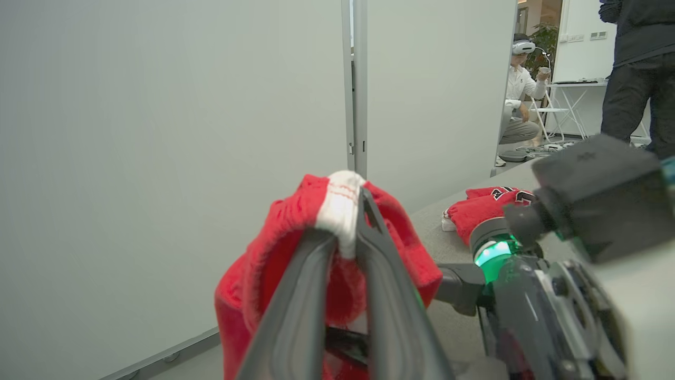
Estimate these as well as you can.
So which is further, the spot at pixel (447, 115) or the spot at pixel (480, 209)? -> spot at pixel (447, 115)
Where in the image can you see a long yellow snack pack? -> Not in this picture.
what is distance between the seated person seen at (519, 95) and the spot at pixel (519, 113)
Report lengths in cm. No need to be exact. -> 19
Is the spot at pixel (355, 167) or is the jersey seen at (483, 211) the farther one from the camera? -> spot at pixel (355, 167)
